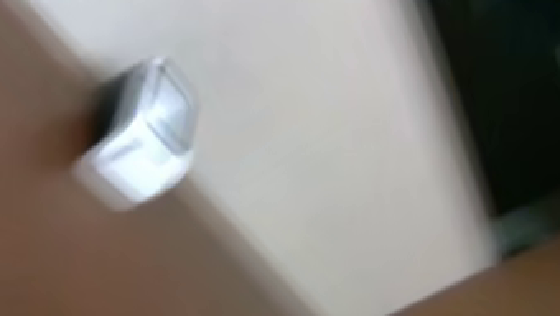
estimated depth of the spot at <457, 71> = 74.5 cm
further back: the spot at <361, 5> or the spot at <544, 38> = the spot at <544, 38>
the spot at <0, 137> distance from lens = 40.7 cm
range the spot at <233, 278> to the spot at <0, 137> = 46.1 cm
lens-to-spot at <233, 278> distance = 79.5 cm
